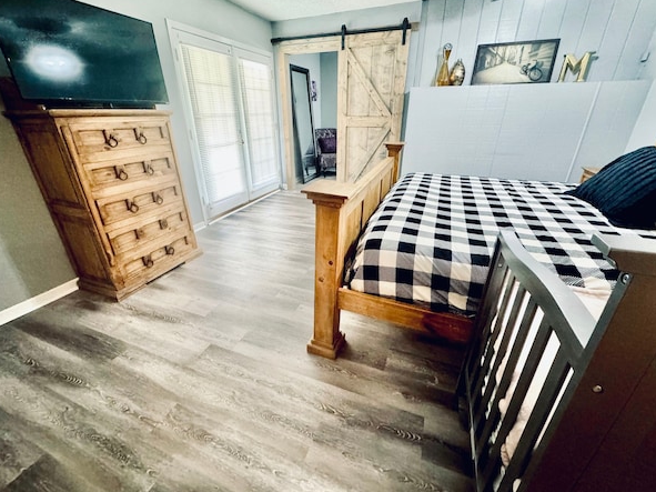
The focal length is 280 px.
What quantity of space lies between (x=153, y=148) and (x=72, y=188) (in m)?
0.60

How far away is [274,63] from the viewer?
13.7 feet

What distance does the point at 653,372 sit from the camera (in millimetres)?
417

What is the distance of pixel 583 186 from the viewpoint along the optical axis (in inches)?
78.2

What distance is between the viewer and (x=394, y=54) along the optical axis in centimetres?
357

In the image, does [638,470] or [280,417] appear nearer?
[638,470]

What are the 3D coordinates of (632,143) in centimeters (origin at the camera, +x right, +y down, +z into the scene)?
(288, -97, 273)

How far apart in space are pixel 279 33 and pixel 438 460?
4974 mm

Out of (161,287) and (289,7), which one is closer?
(161,287)

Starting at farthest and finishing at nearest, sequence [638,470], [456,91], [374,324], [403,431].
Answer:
[456,91], [374,324], [403,431], [638,470]

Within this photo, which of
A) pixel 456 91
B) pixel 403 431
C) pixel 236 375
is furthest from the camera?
pixel 456 91

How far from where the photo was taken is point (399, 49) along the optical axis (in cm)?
351

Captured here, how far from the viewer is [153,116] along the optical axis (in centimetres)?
210

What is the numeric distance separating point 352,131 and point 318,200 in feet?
10.8

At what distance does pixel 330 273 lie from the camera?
1.41 m

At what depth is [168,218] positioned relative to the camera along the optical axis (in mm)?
2371

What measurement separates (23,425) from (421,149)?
3.83m

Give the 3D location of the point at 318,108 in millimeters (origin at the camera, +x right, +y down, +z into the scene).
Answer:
(-231, -3021, 6184)

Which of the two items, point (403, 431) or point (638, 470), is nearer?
point (638, 470)

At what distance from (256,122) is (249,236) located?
192 centimetres

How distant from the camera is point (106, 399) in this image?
136cm

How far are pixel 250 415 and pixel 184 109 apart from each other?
9.90 ft

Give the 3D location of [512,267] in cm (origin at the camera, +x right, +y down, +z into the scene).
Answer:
(54, 6, 84)
